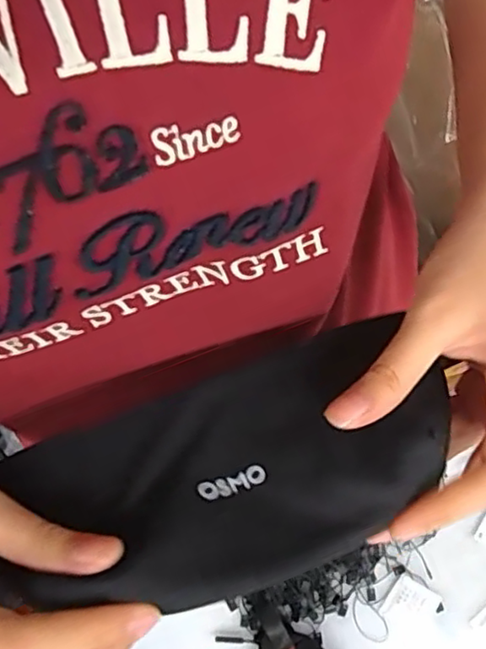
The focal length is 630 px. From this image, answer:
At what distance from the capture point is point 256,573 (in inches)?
8.62

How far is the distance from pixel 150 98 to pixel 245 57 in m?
0.029

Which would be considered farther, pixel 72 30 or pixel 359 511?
pixel 359 511

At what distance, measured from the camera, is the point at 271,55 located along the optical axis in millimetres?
191

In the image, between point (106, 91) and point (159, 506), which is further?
point (159, 506)

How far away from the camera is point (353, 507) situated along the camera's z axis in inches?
8.75

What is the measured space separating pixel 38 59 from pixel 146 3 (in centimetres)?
3.2

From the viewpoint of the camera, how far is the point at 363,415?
0.227 metres

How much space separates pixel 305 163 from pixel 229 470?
0.376 ft

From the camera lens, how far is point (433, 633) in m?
0.487

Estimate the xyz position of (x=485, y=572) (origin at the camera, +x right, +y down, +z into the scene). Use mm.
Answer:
(210, 215, 499)

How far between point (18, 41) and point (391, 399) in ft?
0.508

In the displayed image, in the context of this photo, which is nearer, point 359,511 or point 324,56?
point 324,56

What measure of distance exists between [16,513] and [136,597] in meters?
0.053

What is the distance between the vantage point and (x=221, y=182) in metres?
0.213

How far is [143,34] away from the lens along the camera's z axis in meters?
0.188

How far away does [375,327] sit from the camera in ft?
0.975

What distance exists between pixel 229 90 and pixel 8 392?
0.157 meters

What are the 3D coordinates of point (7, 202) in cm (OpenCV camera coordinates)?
(-6.7, -3.3, 20.3)

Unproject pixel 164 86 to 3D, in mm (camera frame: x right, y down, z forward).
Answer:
(-20, -63, 193)

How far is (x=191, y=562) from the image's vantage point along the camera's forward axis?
21.7cm
